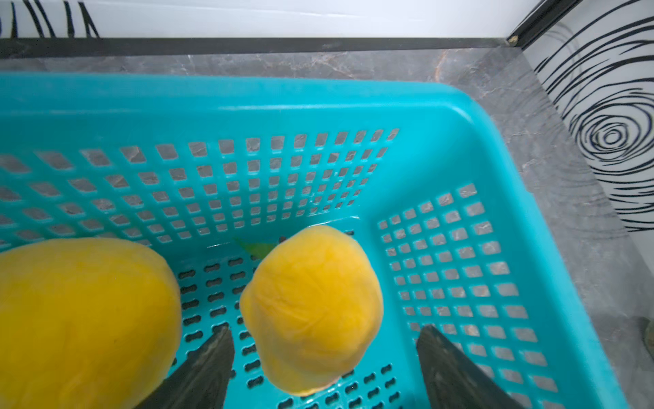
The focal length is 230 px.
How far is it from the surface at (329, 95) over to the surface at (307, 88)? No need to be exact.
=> about 10 mm
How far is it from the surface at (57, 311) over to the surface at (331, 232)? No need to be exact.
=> about 104 mm
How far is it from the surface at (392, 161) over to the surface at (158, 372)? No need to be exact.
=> about 153 mm
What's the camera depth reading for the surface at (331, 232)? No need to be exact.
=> about 121 mm
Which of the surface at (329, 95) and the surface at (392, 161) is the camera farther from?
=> the surface at (392, 161)
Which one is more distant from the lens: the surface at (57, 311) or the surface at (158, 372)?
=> the surface at (158, 372)
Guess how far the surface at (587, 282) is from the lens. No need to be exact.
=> about 277 mm
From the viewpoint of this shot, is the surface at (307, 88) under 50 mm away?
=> no
